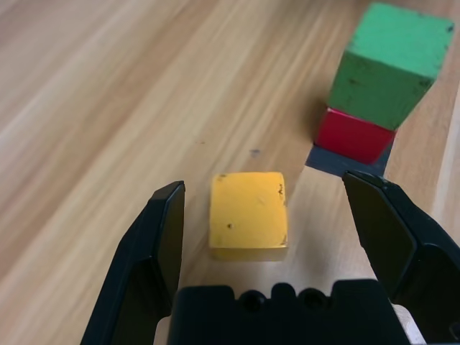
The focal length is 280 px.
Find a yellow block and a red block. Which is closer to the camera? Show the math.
Yellow block: at (249, 224), depth: about 13.8 cm
Red block: at (355, 136), depth: about 17.0 cm
Compare the depths: 13.8 < 17.0
Answer: yellow block
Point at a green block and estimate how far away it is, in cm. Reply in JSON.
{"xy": [388, 65], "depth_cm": 12.7}
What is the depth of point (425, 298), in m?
0.078
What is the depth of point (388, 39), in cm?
13.3
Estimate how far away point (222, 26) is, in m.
0.250
